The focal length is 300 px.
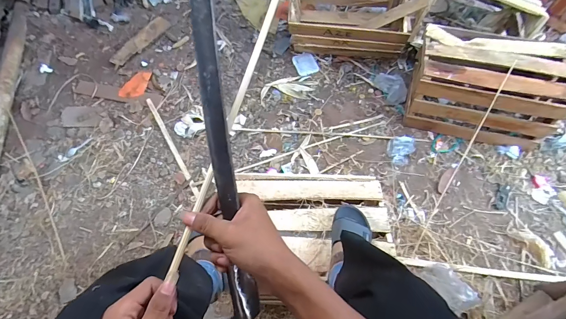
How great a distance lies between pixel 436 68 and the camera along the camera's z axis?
1.292 meters

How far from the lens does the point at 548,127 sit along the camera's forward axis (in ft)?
4.724

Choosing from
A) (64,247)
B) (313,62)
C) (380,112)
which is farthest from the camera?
(313,62)

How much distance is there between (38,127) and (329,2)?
190.0 cm

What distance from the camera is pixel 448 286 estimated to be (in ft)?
3.440

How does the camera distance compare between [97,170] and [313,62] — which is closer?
[97,170]

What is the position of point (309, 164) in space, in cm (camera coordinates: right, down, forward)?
(12.7, 2.3, 145.2)

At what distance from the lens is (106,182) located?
1.436 m

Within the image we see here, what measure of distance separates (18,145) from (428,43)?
2.123m

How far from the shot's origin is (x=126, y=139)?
5.149ft

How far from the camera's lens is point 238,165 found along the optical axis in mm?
1465

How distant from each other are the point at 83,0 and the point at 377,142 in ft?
7.170

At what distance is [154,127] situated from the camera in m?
1.593

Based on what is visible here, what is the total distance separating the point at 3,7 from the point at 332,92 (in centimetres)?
223.3

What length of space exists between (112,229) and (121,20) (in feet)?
4.773

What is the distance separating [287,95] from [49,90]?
138.6 cm

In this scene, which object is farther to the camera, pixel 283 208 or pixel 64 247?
pixel 64 247

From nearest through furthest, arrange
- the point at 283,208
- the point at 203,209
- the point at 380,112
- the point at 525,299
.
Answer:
1. the point at 203,209
2. the point at 283,208
3. the point at 525,299
4. the point at 380,112

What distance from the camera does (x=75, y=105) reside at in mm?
1682

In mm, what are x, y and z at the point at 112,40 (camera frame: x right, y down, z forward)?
(-1069, -745, 1897)

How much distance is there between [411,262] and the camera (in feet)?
4.002

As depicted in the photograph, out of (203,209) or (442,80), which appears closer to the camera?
(203,209)

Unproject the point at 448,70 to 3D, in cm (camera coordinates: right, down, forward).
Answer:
(70.6, -37.9, 128.7)
